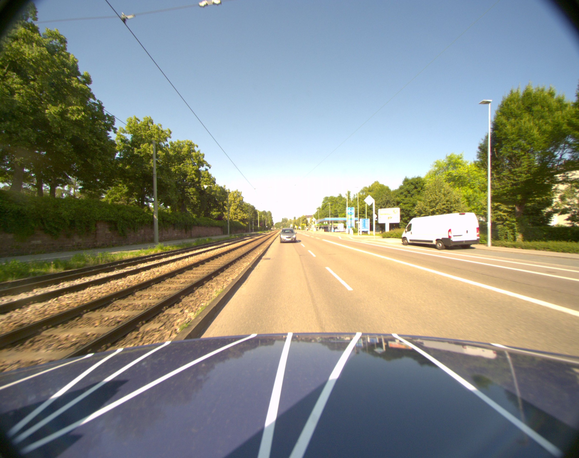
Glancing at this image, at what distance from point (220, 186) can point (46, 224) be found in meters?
38.0

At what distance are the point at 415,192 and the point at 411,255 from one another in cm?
3309

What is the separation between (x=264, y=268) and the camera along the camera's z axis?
349 inches

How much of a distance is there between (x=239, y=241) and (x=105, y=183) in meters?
15.6

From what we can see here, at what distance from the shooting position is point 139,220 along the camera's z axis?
17.8 meters

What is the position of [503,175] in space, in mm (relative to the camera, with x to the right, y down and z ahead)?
(14138, -3684, 13497)

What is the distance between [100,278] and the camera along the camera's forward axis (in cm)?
742

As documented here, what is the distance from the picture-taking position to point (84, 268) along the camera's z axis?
8085mm

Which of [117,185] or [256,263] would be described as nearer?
[256,263]

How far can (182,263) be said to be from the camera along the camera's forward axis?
33.7 ft

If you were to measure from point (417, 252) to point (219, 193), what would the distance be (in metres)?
41.3

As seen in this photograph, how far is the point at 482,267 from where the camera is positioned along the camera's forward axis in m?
8.33

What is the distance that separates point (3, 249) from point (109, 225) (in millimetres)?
5545

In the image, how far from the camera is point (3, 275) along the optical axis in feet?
19.4

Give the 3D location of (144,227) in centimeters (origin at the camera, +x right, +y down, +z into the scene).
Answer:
(-1377, -37, 1914)

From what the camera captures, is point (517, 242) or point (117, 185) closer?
point (517, 242)

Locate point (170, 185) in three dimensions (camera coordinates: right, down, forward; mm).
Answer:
(-14999, -5673, 25365)

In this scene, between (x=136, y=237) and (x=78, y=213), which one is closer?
(x=78, y=213)

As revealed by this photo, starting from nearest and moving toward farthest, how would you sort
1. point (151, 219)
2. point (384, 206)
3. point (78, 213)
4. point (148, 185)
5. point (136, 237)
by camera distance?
1. point (78, 213)
2. point (136, 237)
3. point (151, 219)
4. point (148, 185)
5. point (384, 206)

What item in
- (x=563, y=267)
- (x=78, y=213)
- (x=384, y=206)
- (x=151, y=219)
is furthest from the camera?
(x=384, y=206)

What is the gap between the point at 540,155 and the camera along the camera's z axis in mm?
11716

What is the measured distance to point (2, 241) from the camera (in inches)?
390

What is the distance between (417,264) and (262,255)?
7.90 m
